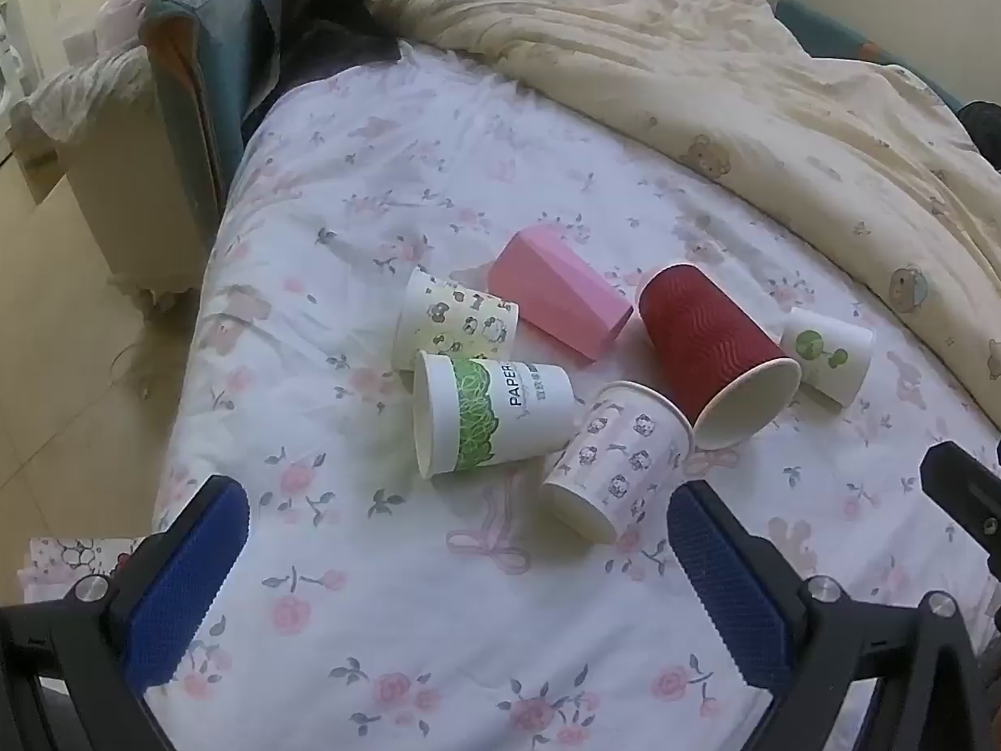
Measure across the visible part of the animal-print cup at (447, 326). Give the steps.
Real size ≈ 6.9 cm
Endpoints: (399, 316), (512, 341)
Apparent size = √((512 − 399)² + (341 − 316)²) = 116 px
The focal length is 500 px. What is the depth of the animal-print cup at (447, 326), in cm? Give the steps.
Depth = focal length × real size / apparent size = 500 × 6.9 / 116 = 29.7 cm
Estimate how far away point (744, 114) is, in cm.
51.6
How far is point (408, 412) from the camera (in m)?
0.315
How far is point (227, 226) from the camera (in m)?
0.420
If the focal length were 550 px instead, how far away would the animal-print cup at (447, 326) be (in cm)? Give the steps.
Depth = focal length × real size / apparent size = 550 × 6.9 / 116 = 32.7 cm
